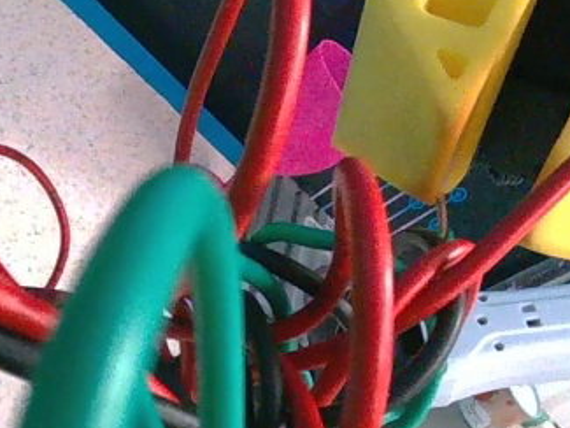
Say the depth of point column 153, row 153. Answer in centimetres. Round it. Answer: roughly 58 centimetres
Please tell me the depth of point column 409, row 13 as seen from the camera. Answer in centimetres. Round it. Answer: roughly 12 centimetres
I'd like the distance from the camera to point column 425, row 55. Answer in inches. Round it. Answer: roughly 4 inches
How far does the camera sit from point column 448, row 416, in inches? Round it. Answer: roughly 29 inches
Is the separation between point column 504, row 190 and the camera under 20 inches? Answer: no
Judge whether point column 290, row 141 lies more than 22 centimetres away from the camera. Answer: yes
